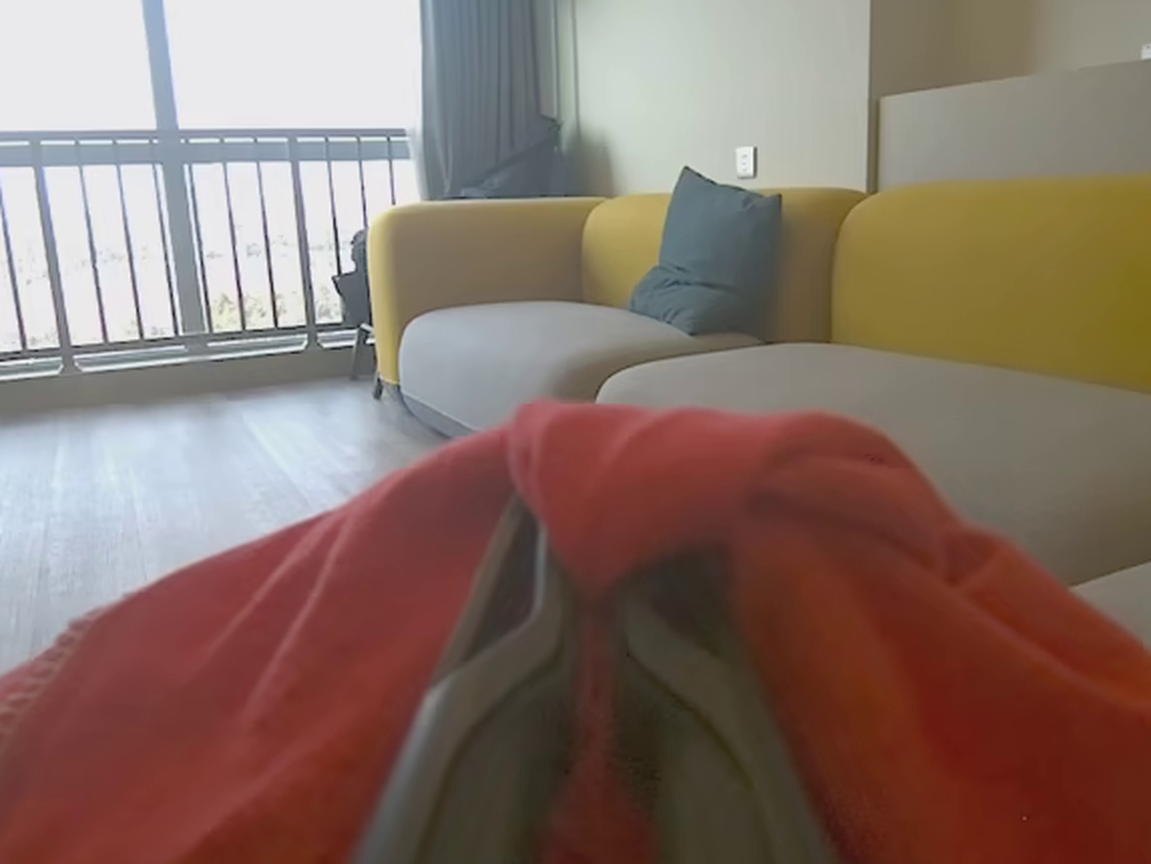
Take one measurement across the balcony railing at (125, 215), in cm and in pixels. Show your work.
Physical size ≈ 76.8 cm
Endpoints: (124, 131), (127, 354)
Size in the image = √((127 - 124)² + (354 - 131)²) = 223 px
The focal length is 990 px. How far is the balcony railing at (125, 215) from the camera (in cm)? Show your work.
Depth = focal length · physical size / size in the image = 990 · 76.8 / 223 = 341.0 cm
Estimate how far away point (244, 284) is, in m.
3.64
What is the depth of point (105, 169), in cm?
336.6
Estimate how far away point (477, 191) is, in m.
3.60
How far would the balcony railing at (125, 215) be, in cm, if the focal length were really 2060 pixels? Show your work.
Depth = focal length · physical size / size in the image = 2060 · 76.8 / 223 = 709.5 cm
